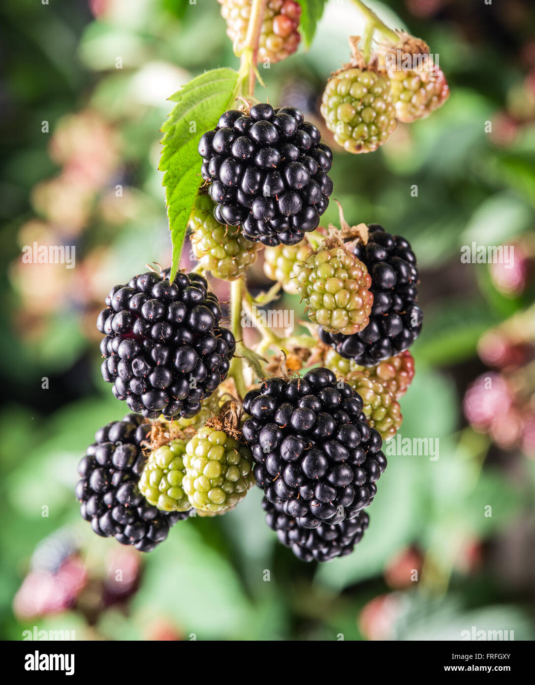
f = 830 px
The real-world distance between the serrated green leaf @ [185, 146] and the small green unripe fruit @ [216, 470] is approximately 2 inches.
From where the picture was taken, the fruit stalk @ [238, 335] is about 6 inches away.
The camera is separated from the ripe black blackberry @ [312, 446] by 5 inches.
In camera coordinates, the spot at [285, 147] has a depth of 5 inches.
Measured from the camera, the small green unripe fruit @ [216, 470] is 5 inches away.
